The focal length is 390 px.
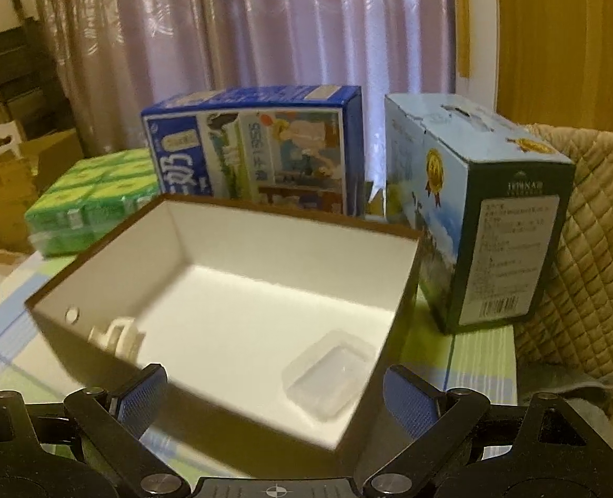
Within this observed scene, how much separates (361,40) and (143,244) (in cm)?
106.1

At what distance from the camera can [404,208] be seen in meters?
0.52

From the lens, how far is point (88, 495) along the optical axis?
0.148ft

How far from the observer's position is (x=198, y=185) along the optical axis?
520mm

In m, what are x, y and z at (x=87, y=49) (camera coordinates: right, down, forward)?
(-1.013, -0.973, 1.488)

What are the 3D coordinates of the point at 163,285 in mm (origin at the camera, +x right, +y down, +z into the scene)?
(-199, 49, 524)

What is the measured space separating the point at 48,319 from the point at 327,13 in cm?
127.0

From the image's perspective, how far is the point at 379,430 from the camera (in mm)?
328

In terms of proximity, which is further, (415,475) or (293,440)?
(293,440)

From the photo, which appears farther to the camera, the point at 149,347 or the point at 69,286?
the point at 149,347

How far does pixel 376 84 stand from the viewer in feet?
4.09

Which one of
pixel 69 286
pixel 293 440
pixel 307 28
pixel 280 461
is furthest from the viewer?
pixel 307 28

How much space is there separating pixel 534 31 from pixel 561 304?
15.52 inches

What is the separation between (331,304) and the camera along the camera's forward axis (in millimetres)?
471

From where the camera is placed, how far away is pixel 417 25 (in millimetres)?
1147

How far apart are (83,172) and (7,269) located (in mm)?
795

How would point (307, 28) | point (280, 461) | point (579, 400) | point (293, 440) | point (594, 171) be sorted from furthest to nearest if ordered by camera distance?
1. point (307, 28)
2. point (579, 400)
3. point (594, 171)
4. point (280, 461)
5. point (293, 440)

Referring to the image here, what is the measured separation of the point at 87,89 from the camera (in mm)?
1618

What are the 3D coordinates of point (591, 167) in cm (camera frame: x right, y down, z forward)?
(38.9, -11.7, 42.6)

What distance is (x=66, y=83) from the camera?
5.401 feet

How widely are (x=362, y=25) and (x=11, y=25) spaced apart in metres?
1.73

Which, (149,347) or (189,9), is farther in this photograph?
(189,9)

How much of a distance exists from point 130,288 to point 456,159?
0.41m
